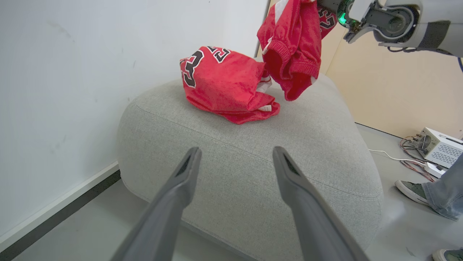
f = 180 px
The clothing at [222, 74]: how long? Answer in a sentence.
At full length, the clothing at [222, 74] measures close to 0.212 metres.
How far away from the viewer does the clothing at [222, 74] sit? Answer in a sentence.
Measured from the camera, the clothing at [222, 74] is 0.320 metres away.
